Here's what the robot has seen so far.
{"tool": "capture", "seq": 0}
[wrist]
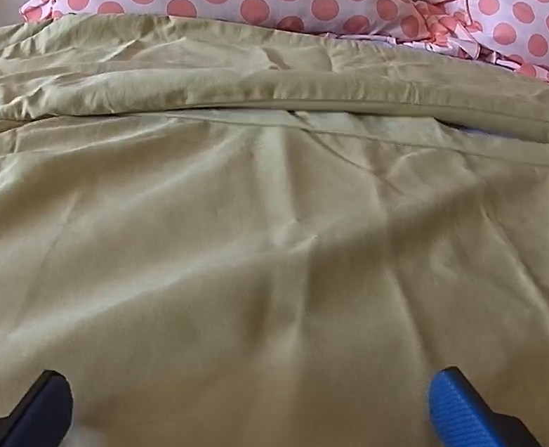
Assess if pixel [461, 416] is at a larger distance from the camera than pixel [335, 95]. No.
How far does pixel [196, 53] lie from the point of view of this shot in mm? 372 mm.
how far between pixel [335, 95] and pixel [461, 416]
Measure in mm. 209 mm.
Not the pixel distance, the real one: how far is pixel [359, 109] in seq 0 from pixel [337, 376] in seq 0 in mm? 185 mm.
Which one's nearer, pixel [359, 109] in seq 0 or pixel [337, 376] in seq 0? Pixel [337, 376] in seq 0.
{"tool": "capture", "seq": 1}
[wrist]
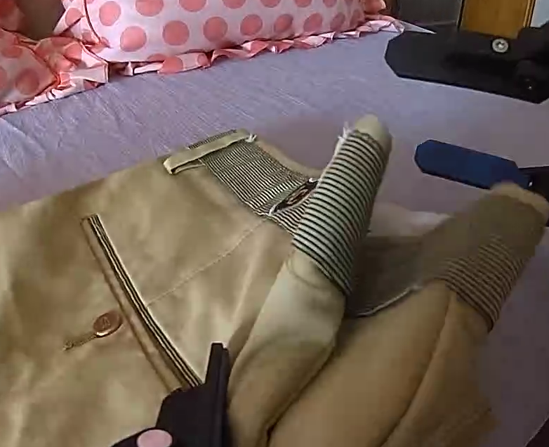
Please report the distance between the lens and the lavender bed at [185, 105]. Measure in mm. 359 mm.
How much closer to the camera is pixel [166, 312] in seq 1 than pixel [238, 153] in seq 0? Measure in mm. 61 mm.
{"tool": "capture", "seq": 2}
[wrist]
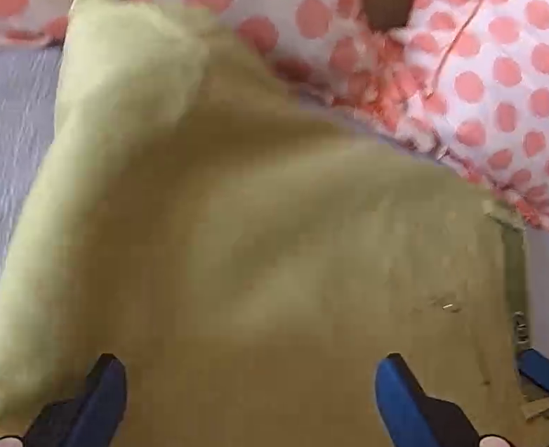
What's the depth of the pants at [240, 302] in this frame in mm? 156 mm.
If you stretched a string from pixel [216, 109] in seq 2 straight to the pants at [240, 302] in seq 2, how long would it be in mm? 74 mm.
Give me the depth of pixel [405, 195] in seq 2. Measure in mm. 235 mm.
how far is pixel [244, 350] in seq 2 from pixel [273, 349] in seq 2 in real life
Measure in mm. 12 mm.
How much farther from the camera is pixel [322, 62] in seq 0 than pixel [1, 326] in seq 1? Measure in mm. 222 mm.
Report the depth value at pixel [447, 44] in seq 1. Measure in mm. 124 mm.
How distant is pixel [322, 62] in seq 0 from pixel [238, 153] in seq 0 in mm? 188 mm.
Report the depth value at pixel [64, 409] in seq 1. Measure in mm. 129 mm.
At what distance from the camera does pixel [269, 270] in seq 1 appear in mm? 166 mm.
